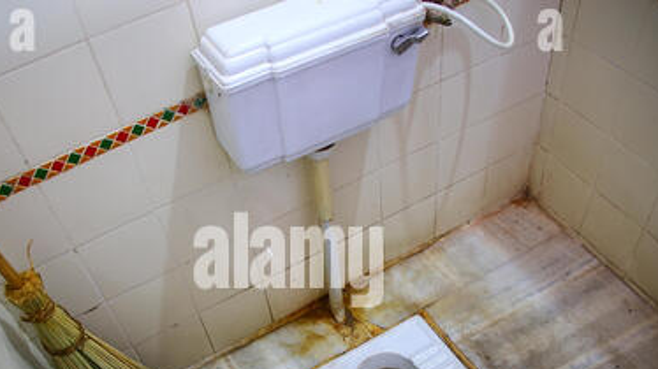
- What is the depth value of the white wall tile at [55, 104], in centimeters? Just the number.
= 127
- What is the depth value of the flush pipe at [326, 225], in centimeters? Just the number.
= 165
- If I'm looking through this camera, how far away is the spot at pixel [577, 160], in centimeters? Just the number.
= 181
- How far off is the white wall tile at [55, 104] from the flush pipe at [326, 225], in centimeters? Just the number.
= 62
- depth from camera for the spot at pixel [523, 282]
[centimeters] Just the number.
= 186
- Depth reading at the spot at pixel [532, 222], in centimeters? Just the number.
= 199
